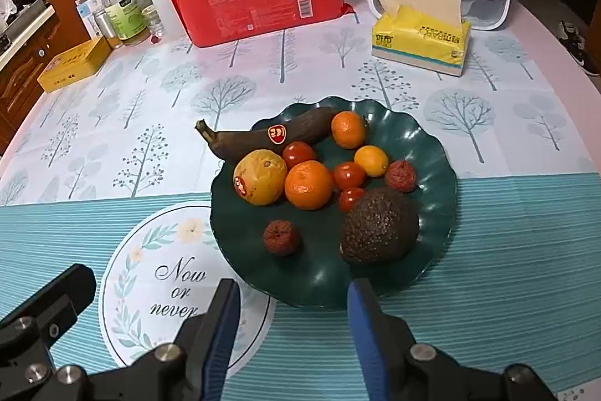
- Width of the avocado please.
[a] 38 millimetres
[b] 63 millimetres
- b
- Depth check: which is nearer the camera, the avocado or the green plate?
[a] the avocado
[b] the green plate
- a
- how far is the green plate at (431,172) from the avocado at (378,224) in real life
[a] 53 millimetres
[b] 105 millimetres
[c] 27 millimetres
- b
